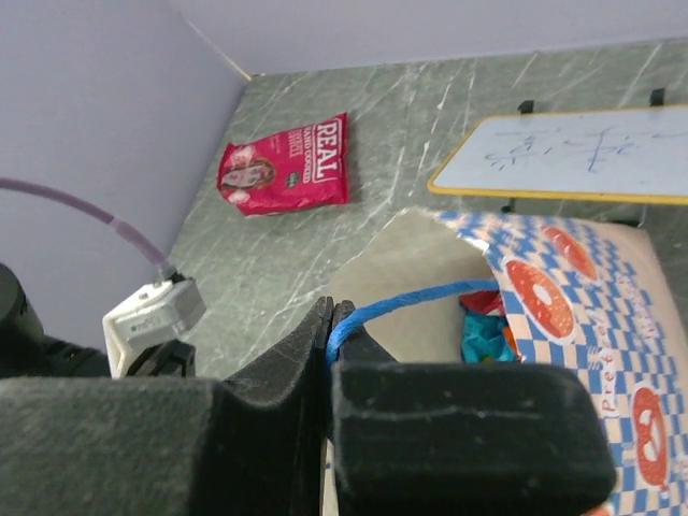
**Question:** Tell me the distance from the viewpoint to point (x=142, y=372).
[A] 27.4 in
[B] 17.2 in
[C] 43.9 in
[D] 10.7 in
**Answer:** D

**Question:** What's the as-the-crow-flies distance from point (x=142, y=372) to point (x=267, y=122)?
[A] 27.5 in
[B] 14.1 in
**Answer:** A

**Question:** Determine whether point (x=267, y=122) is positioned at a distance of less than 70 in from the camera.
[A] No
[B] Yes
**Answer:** B

